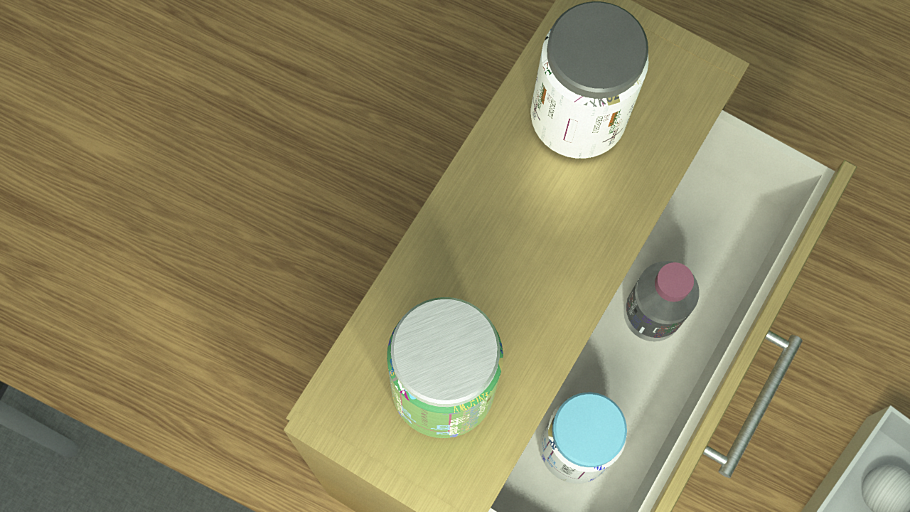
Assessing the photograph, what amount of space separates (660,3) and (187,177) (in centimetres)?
62.2

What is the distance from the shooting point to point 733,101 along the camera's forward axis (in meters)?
1.523

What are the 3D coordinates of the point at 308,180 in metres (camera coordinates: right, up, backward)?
(-0.174, 0.090, -1.481)

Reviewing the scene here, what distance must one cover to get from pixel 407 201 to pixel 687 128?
1.694ft

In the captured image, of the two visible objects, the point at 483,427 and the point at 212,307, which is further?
the point at 212,307

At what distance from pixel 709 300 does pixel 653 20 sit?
0.847 feet

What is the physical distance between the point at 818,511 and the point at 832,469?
9.0 centimetres

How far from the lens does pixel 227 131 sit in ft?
4.913

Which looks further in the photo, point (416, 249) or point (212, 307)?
point (212, 307)

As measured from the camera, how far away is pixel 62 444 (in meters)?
2.030

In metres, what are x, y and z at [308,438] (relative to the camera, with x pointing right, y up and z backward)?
(-0.111, -0.138, -0.943)

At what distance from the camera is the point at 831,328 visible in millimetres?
1441

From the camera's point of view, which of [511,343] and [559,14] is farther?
[559,14]

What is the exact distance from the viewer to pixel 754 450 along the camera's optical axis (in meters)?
1.398

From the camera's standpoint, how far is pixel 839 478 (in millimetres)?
1316

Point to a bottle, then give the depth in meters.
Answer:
[661, 301], 1.032 meters

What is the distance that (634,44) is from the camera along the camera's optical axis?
904 mm

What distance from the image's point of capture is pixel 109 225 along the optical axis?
4.789ft
